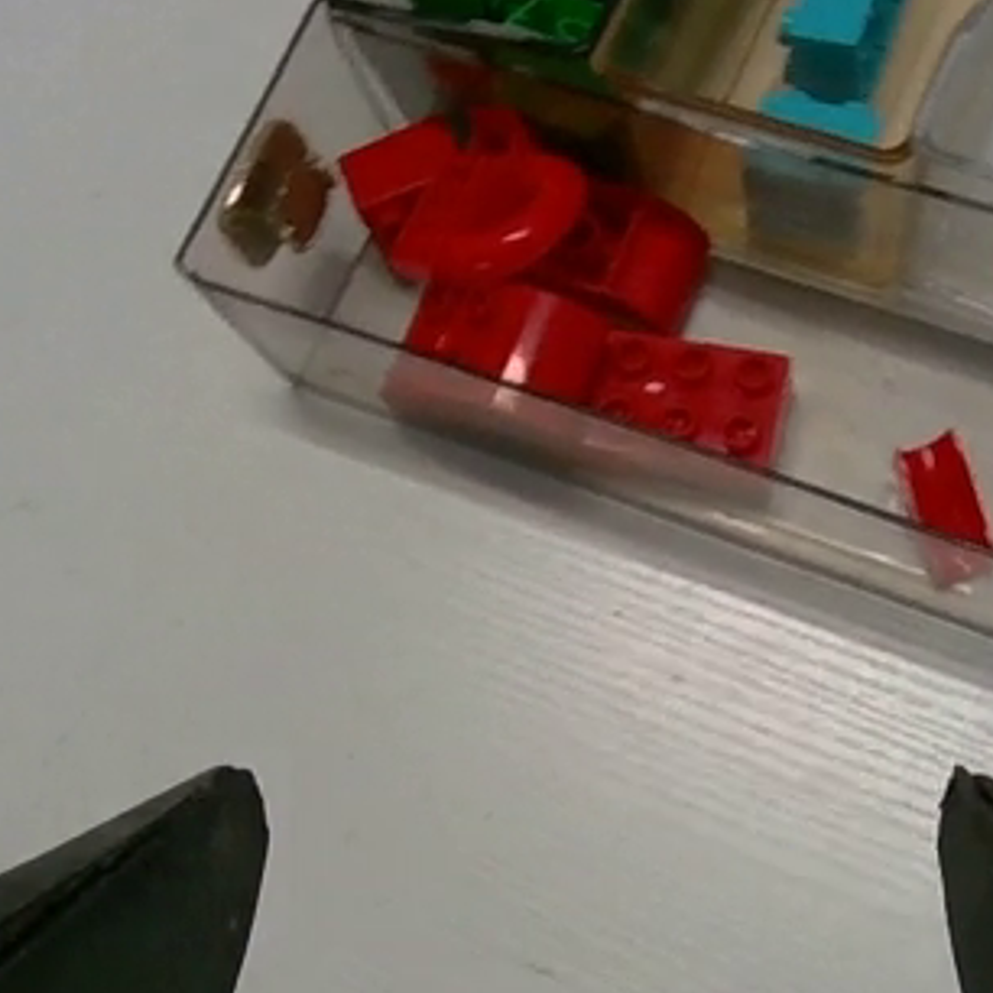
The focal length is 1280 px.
- object width the red lego at pixel (634, 254): 3.6 centimeters
- the red lego at pixel (634, 254) depth: 33.3 centimeters
